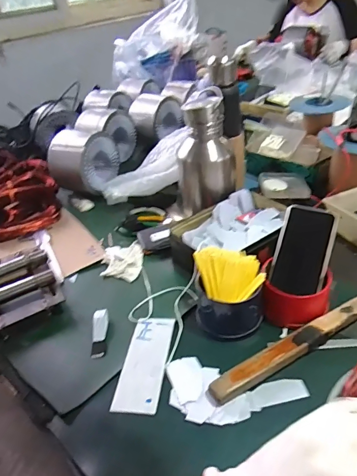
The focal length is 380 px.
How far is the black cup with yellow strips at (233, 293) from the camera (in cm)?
56.3
